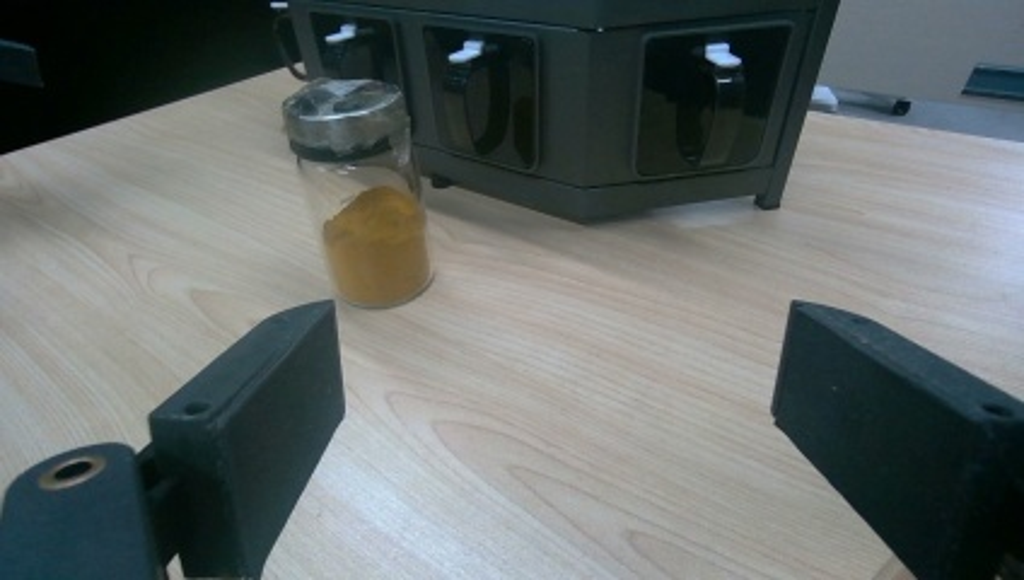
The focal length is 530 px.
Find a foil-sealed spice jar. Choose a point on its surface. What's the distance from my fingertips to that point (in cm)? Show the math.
Where the fingertips would meet: pixel (552, 331), depth ≈ 11.2 cm
Foil-sealed spice jar: pixel (346, 117), depth ≈ 22.7 cm
Forward = object depth − fingertip depth = 22.7 − 11.2 = 11.5 cm
Right of the fingertips ≈ -8.0 cm
Down from the fingertips ≈ -8.4 cm
Straight-line distance = √(forward² + right² + down²) = √(11.5² + (-8.0)² + (-8.4)²) = 16.3 cm
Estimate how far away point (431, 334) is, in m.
0.27
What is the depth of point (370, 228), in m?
0.26
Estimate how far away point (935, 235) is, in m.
0.33
